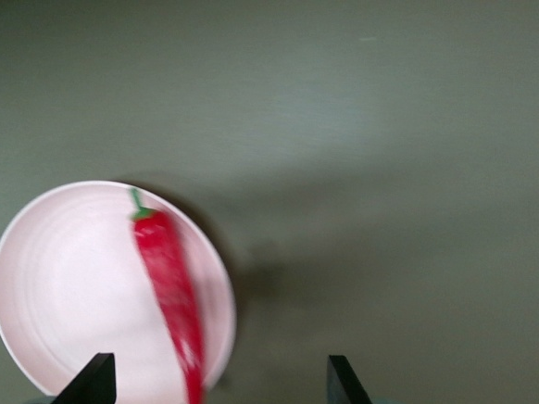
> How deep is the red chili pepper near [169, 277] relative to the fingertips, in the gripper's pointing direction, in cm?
9.9 cm
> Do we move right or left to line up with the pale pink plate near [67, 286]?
Left
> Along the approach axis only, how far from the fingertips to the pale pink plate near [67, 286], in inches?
5.1 in
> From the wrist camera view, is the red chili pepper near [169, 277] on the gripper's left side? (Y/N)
Y
